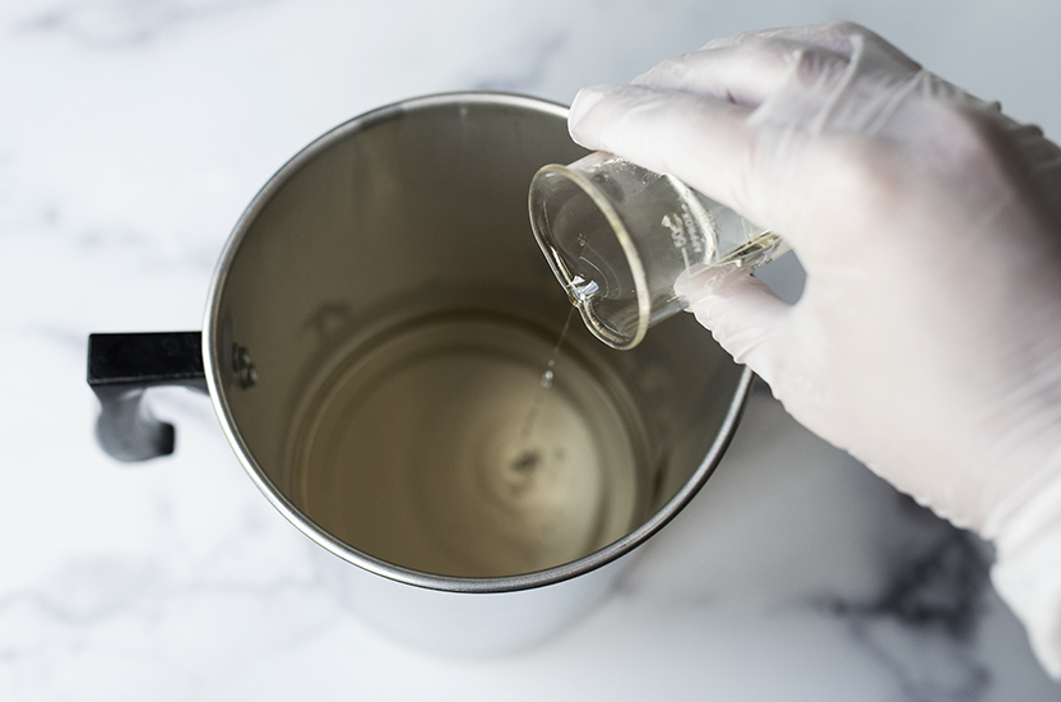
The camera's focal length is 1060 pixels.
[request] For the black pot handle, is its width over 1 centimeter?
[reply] yes
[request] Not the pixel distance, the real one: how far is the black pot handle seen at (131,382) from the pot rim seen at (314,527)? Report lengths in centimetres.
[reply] 6
